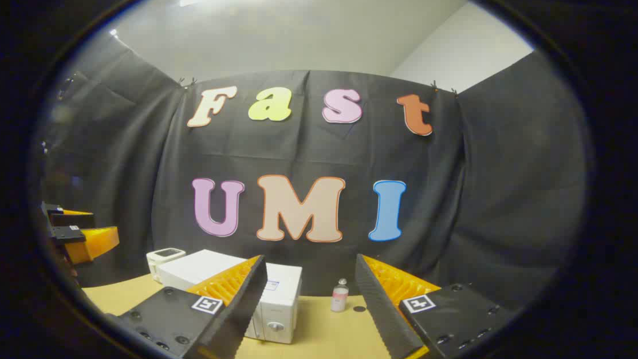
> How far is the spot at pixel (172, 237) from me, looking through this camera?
around 72.4 cm
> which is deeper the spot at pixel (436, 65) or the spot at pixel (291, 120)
the spot at pixel (436, 65)
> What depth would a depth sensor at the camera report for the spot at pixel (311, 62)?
around 188.4 cm
